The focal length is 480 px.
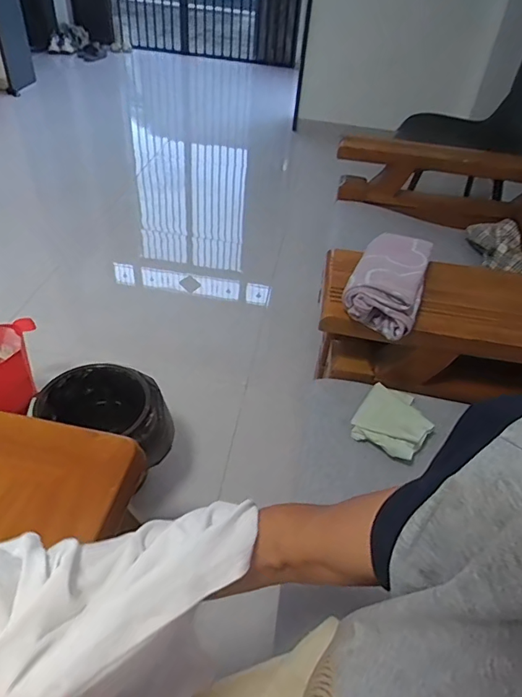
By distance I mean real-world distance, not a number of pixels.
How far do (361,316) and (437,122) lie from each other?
4.046 ft

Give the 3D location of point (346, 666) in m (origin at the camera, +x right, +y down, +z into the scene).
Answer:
(0.056, 0.207, 0.313)

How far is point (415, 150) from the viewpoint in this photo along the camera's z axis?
48.79 inches

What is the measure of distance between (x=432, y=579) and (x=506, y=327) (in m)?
0.57

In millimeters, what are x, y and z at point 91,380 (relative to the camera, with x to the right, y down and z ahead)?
(-386, 72, 1095)

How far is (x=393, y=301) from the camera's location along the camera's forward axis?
706 mm

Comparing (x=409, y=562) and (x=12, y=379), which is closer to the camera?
(x=409, y=562)

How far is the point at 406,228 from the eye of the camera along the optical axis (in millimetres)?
1385

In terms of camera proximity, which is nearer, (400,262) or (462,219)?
(400,262)

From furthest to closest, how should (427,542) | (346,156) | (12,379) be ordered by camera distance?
(346,156) > (12,379) > (427,542)

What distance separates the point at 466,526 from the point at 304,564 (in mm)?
163

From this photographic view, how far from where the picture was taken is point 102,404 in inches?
43.37

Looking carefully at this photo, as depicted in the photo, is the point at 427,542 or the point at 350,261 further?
the point at 350,261

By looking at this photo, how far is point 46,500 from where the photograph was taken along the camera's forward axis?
25.23 inches

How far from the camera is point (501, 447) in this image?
10.26 inches

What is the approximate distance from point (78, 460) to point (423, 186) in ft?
4.47

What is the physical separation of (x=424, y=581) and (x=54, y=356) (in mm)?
1367

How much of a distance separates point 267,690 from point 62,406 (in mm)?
739

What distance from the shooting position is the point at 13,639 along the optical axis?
29.9cm

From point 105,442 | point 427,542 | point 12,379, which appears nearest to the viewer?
point 427,542

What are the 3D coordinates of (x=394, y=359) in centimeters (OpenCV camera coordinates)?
(22.6, 1.8, 81.1)

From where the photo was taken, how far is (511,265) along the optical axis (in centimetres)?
109.4

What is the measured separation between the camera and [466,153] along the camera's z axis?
1218mm
